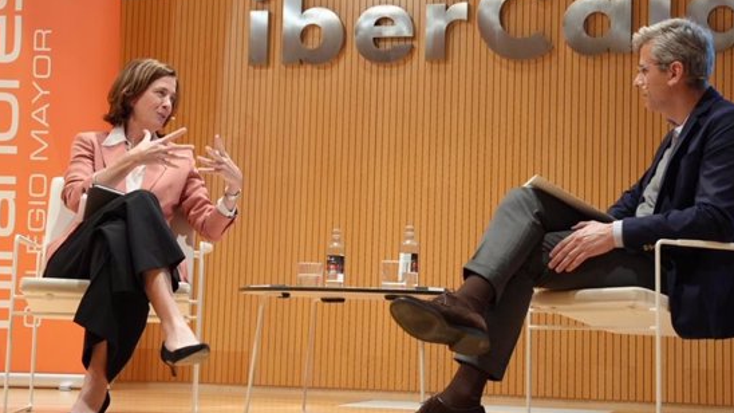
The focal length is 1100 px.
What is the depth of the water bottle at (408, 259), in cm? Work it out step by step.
Opposite edges: (409, 223), (408, 287)
Real size ~ 24.3 cm
Apparent size = sqrt((409 - 408)**2 + (287 - 223)**2) = 64 px
Distance from the camera = focal length * real size / apparent size = 1100 * 24.3 / 64 = 417.7 cm
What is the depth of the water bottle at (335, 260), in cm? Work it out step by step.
Opposite edges: (336, 227), (335, 285)
Real size ~ 21.8 cm
Apparent size = sqrt((336 - 335)**2 + (285 - 227)**2) = 58 px
Distance from the camera = focal length * real size / apparent size = 1100 * 21.8 / 58 = 413.4 cm
